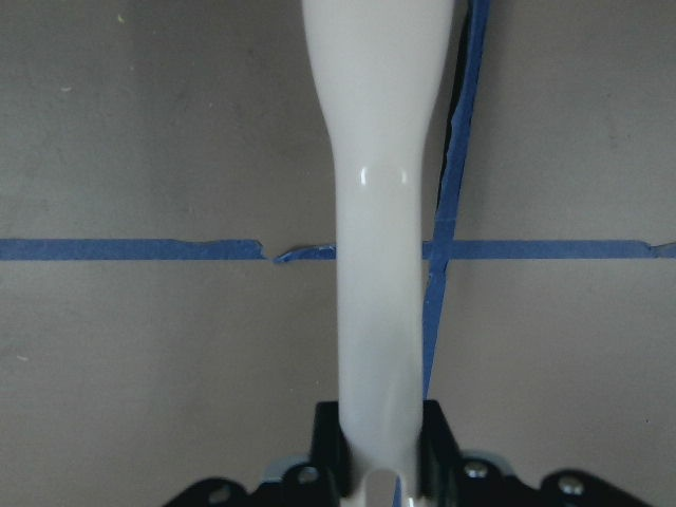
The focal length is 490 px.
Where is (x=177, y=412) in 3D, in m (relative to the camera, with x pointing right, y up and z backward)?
(-0.083, -0.081, -0.251)

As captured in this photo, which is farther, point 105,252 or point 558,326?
point 558,326

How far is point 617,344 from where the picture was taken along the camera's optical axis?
0.867 feet

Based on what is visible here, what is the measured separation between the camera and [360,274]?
0.13 meters

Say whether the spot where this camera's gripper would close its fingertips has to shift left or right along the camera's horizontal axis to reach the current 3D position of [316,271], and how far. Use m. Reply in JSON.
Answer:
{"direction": "left", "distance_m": 0.023}

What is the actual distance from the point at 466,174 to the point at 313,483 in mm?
145

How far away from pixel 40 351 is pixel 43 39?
137mm

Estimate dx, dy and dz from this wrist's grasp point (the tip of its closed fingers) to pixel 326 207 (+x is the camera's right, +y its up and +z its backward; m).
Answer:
(-0.018, 0.078, -0.052)

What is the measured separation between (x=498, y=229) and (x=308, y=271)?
0.292ft

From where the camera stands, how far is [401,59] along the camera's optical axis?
123mm

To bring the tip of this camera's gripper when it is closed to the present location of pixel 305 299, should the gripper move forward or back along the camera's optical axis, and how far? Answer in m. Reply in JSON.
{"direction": "forward", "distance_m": 0.071}

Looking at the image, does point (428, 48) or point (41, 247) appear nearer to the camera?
point (428, 48)

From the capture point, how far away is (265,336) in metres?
0.24

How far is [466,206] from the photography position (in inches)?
8.56

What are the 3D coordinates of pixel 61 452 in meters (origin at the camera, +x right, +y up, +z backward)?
(-0.145, -0.103, -0.254)

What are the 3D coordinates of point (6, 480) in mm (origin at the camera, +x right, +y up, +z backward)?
(-176, -119, -258)

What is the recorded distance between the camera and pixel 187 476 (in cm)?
27.1

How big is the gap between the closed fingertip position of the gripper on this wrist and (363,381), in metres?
0.04

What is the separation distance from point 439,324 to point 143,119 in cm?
16.3

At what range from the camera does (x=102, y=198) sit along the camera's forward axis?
7.88 inches

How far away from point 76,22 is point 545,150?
0.19m

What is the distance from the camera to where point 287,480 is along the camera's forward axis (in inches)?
4.40

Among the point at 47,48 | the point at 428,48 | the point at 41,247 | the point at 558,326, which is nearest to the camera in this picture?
the point at 428,48

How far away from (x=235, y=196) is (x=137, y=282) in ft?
0.20

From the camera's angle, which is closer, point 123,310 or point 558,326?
point 123,310

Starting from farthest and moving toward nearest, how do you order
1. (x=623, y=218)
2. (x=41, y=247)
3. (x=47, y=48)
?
(x=623, y=218)
(x=41, y=247)
(x=47, y=48)

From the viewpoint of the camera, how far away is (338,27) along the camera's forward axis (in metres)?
0.12
